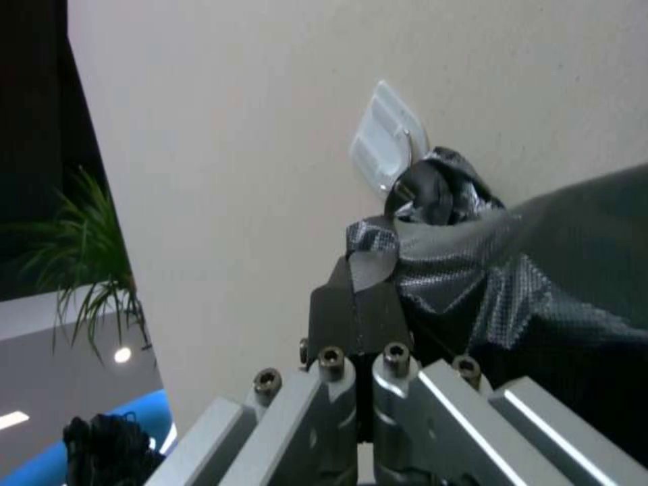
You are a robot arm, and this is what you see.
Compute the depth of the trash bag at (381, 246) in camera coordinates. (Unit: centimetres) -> ~14.6 centimetres
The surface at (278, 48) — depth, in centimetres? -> ~27.3 centimetres
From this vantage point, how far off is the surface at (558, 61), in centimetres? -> ~13.8 centimetres
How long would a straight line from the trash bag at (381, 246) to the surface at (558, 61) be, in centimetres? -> ~9.5 centimetres
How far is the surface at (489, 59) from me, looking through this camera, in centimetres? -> ~15.6 centimetres
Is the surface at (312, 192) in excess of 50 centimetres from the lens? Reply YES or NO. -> NO
